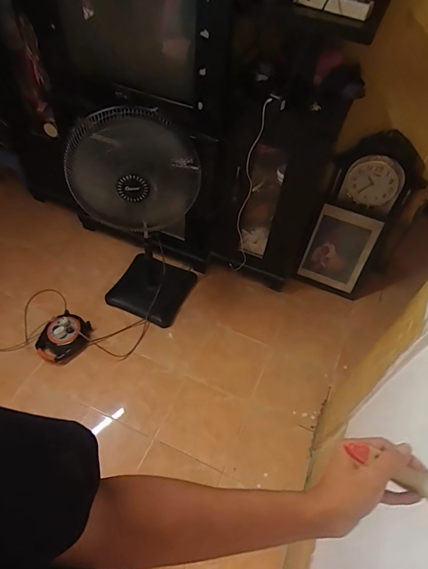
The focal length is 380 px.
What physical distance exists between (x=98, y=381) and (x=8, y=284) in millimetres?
776

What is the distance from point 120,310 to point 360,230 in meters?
1.219

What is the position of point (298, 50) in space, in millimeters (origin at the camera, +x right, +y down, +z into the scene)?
(252, -700, 1157)

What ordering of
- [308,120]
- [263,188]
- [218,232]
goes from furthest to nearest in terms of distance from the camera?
[218,232]
[263,188]
[308,120]

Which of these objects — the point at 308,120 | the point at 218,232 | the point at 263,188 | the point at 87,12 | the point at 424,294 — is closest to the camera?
the point at 424,294

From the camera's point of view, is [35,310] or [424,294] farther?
[35,310]

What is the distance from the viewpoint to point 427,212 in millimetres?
1739

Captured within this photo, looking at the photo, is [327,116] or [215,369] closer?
[327,116]

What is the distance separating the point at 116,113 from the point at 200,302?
103.6cm

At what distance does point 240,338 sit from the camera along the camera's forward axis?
182.0cm

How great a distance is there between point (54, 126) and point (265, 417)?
61.67 inches

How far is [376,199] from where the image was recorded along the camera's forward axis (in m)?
1.783

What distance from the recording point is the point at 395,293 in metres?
1.938

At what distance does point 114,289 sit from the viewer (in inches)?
74.85

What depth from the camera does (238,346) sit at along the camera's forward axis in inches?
70.74

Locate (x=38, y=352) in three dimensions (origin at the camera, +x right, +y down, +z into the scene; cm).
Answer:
(-75.7, 29.6, 164.0)

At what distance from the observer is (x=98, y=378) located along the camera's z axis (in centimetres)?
160.6

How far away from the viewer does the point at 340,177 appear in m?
1.779

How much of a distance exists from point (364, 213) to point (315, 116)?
65.3 centimetres

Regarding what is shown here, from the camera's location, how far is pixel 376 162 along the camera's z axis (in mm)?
1664

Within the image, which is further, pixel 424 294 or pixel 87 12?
pixel 87 12

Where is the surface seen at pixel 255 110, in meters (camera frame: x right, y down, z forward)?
(0.148, -0.633, 1.400)

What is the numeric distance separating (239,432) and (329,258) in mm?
962
